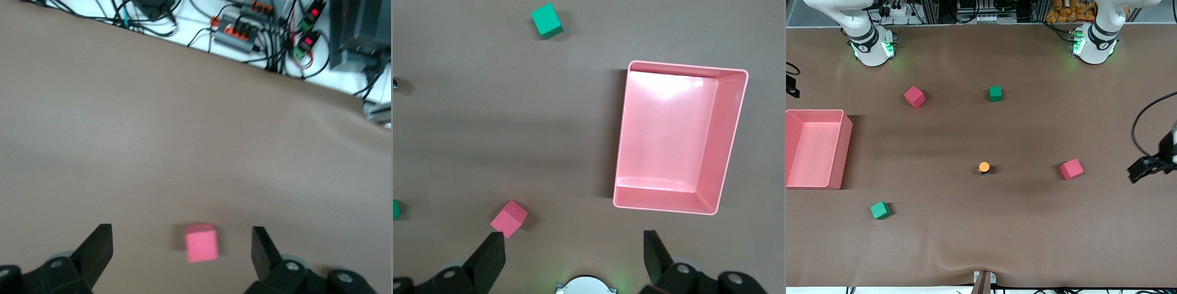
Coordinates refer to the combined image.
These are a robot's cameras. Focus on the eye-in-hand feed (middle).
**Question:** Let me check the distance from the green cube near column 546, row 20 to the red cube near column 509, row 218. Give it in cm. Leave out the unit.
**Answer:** 47.5

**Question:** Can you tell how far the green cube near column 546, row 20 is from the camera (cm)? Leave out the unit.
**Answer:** 49.8

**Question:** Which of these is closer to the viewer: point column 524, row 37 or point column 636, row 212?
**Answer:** point column 524, row 37

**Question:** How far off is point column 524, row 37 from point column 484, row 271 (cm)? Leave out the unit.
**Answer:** 55.3

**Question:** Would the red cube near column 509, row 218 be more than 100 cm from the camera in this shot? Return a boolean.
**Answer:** false

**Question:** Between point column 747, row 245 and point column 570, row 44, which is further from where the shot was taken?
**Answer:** point column 747, row 245

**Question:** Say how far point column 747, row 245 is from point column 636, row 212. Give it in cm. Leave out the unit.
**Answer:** 33.7

